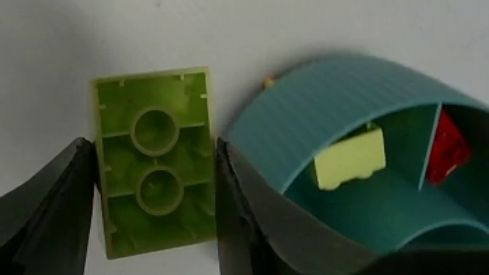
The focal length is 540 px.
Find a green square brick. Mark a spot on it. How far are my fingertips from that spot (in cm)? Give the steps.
Where the fingertips would meet: pixel (156, 150), depth ≈ 14.9 cm
Green square brick: pixel (155, 147), depth ≈ 14.2 cm
Forward = object depth - fingertip depth = 14.2 - 14.9 = -0.7 cm
Right of the fingertips ≈ 0.0 cm
Down from the fingertips ≈ -0.1 cm
Straight-line distance = √(forward² + right² + down²) = √((-0.7)² + 0.0² + (-0.1)²) = 0.7 cm
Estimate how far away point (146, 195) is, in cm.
14.4
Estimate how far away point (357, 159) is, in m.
0.23
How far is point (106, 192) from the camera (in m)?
0.14
